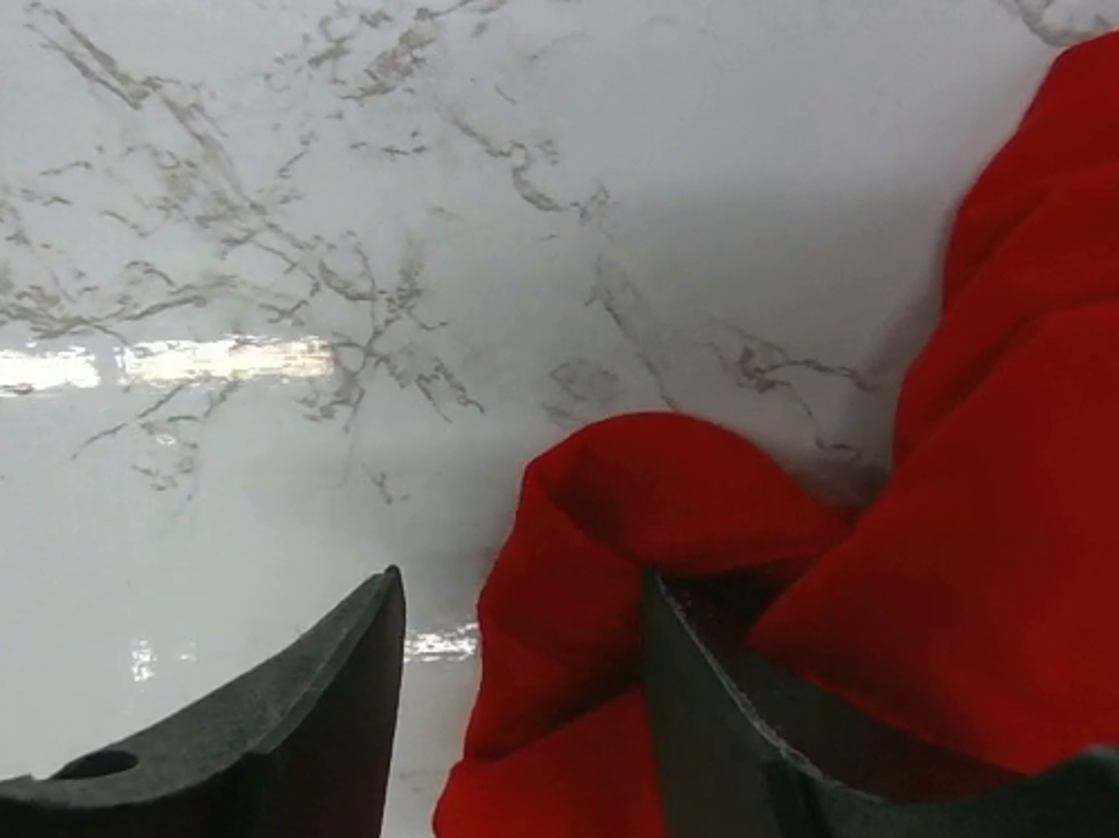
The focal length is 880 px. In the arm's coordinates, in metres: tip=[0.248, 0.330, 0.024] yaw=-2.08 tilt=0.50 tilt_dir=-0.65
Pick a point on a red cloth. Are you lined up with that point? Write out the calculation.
Red cloth: at (1034, 599)
Going straight down, the gripper lands at: (518, 598)
Gap right in the image ≈ 0.057 m
Gap up in the image ≈ 0.023 m
Image right, in the arm's axes = (cos(yaw), sin(yaw)) = (cos(-2.08), sin(-2.08)) = (-0.487, -0.873)
Image up, in the arm's axes = (-sin(yaw), cos(yaw)) = (0.873, -0.487)
Move = gap right × image right + gap up × image up = 0.057 × (-0.487, -0.873) + 0.023 × (0.873, -0.487) = (-0.008, -0.061) m
New position = tip + move = (0.248, 0.330) + (-0.008, -0.061) = (0.240, 0.269) m
Length of the move = √((-0.008)² + (-0.061)²) = 0.062 m
Lined up (within 0.02 m)? 0.062 ≥ 0.02, so no
